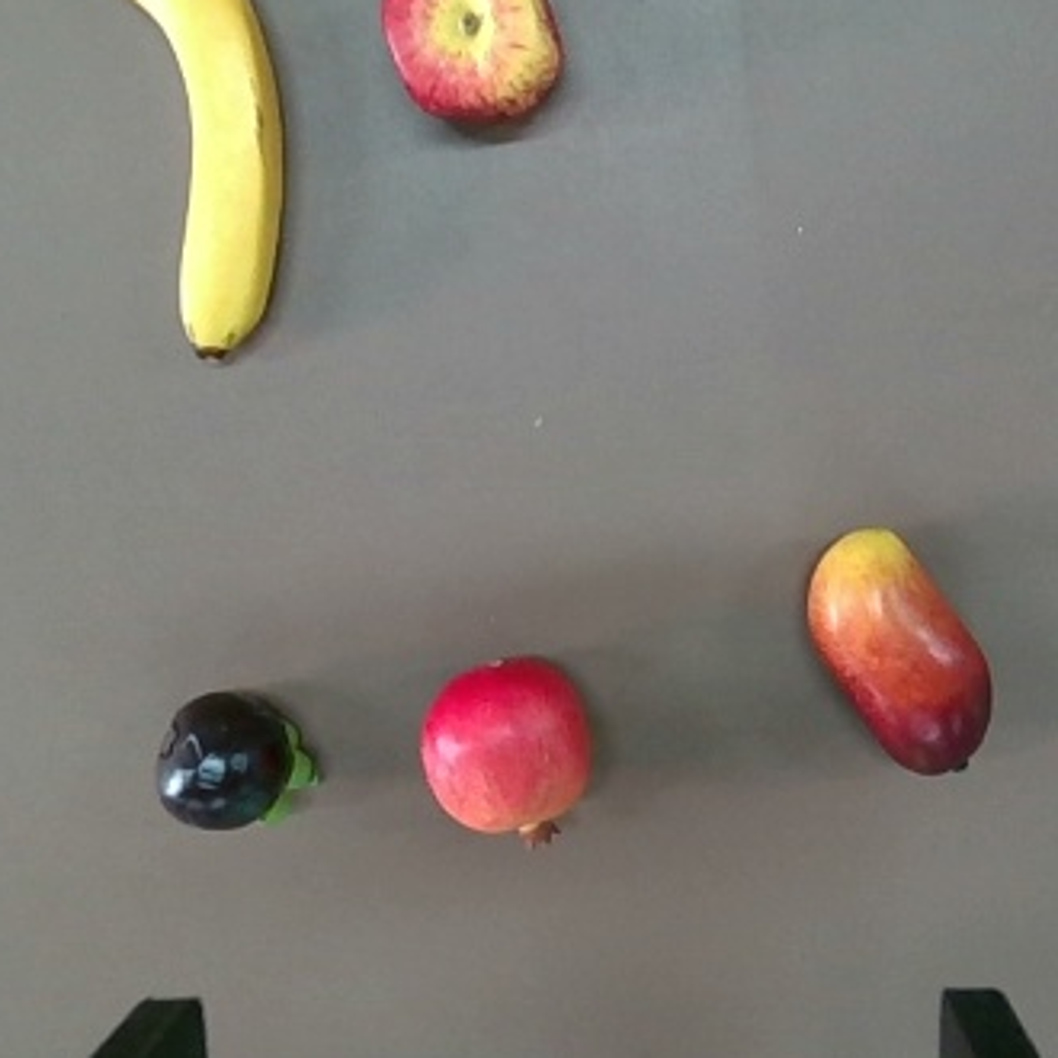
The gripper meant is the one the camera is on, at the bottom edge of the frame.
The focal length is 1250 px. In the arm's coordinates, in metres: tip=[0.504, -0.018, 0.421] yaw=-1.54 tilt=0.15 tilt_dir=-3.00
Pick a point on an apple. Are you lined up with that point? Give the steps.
Apple: pixel (472, 30)
Going straight down, the gripper lands at: (623, 474)
Gap right in the picture ~ -0.053 m
Gap up in the picture ~ 0.187 m
Picture right, in the arm's axes = (cos(yaw), sin(yaw)) = (cos(-1.54), sin(-1.54)) = (0.031, -1.000)
Picture up, in the arm's axes = (-sin(yaw), cos(yaw)) = (1.000, 0.031)
Move = gap right * picture right + gap up * picture up = -0.053 * (0.031, -1.000) + 0.187 * (1.000, 0.031) = (0.185, 0.059) m
Goal = tip + move = (0.504, -0.018) + (0.185, 0.059) = (0.689, 0.041) m
Distance to move = sqrt(0.185**2 + 0.059**2) = 0.194 m
Lined up (within 0.02 m)? 0.194 >= 0.02, so no
